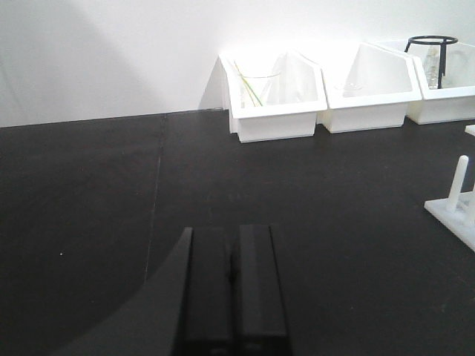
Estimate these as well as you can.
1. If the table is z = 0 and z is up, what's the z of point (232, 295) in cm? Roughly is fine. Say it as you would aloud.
Nineteen centimetres
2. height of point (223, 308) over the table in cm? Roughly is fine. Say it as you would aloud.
Nineteen centimetres
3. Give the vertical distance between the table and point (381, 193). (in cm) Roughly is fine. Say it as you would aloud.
Zero centimetres
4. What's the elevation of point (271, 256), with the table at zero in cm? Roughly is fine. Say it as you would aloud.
Nineteen centimetres
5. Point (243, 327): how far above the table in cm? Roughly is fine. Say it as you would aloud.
Nineteen centimetres
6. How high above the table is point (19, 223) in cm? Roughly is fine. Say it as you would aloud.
Zero centimetres
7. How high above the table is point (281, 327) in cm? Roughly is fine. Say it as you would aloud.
Nineteen centimetres
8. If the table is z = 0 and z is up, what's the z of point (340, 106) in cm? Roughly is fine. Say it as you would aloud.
Six centimetres
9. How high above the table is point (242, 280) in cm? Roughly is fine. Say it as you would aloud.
Nineteen centimetres
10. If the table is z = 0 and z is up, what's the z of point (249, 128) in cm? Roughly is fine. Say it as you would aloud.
Three centimetres
